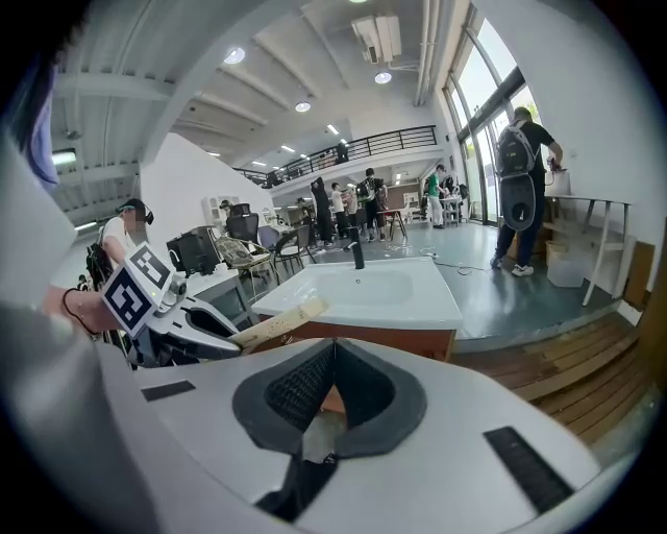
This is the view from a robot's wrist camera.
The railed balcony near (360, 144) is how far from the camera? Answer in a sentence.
In this image, the depth of the railed balcony near (360, 144) is roughly 500.5 centimetres.

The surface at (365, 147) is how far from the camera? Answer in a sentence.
In this image, the depth of the surface at (365, 147) is roughly 499.0 centimetres.

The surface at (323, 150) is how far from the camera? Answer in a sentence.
In this image, the depth of the surface at (323, 150) is roughly 544.5 centimetres.

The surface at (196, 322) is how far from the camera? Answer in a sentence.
In this image, the depth of the surface at (196, 322) is roughly 17.9 centimetres.

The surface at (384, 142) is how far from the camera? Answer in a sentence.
In this image, the depth of the surface at (384, 142) is roughly 471.0 centimetres.

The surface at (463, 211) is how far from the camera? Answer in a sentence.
In this image, the depth of the surface at (463, 211) is roughly 351.0 centimetres.

